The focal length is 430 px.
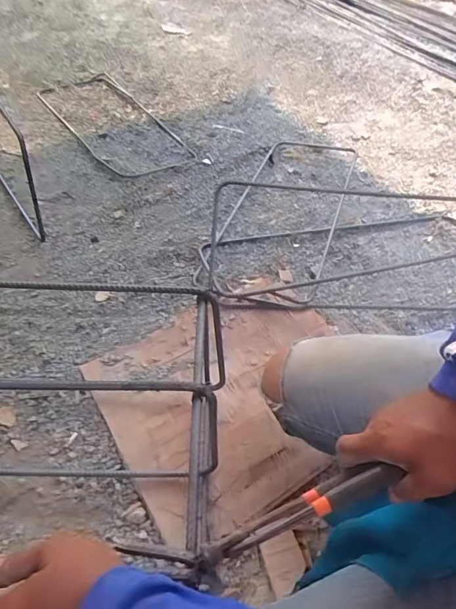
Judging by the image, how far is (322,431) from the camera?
557 mm

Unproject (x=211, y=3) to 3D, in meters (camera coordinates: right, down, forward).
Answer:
(-0.084, -1.499, 2.140)

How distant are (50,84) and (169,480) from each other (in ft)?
4.47

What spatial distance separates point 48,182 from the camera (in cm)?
113.7

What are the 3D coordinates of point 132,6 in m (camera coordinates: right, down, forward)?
(-0.420, -1.308, 1.884)

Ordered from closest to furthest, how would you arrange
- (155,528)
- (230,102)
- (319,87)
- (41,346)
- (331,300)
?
(155,528)
(41,346)
(331,300)
(230,102)
(319,87)

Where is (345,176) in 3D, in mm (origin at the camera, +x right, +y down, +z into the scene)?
(362, -392, 1317)

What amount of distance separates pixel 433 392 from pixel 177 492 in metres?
0.43

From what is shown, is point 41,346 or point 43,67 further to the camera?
point 43,67

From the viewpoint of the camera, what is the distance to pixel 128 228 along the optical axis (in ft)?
3.51

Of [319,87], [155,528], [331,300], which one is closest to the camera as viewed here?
[155,528]

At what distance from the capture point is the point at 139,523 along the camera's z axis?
63.2 cm

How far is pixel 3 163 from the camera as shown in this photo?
1181mm

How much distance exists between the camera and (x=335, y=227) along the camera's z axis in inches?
43.70

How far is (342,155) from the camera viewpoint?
1.40 metres

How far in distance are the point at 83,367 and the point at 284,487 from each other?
41.0 cm

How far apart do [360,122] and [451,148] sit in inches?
13.01

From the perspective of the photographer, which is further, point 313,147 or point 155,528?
point 313,147

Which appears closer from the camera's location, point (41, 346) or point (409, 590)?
point (409, 590)

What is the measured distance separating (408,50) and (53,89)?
1.79 meters

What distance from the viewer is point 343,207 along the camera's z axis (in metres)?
1.18

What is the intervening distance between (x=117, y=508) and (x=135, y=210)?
72.1 cm

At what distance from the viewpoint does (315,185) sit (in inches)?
51.29
